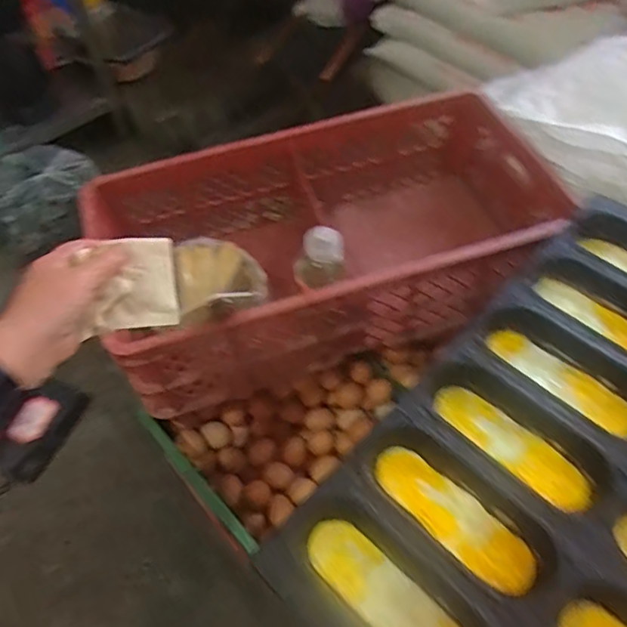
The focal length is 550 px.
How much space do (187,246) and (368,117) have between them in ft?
1.203

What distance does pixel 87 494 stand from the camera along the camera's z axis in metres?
1.258

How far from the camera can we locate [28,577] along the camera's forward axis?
3.892 ft

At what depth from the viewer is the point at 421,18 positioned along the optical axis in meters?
1.770

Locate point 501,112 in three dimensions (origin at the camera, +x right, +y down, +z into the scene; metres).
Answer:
(0.305, -0.326, 0.886)

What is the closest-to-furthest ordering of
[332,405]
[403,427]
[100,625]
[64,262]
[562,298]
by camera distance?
[64,262] < [403,427] < [562,298] < [332,405] < [100,625]

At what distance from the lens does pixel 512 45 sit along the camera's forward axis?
173.9cm

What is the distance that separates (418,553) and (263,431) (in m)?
0.434

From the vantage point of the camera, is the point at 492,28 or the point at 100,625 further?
the point at 492,28

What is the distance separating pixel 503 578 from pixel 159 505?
3.202 ft

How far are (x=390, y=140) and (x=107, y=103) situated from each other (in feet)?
4.884

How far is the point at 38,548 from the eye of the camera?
120.7 centimetres

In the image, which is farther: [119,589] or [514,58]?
[514,58]

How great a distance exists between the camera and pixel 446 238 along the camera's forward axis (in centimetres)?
90.6

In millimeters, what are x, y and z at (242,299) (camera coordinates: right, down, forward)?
(-93, -18, 721)

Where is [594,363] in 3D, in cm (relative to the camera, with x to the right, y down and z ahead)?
(30.5, 5.4, 59.1)

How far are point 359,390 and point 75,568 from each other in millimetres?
801

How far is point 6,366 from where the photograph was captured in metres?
0.402

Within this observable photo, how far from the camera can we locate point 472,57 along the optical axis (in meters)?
1.844

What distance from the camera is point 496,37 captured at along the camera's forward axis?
5.757 feet

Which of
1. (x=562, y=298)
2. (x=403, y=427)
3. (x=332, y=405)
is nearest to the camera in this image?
(x=403, y=427)

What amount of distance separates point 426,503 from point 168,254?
1.114 ft

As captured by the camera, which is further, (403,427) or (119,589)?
(119,589)
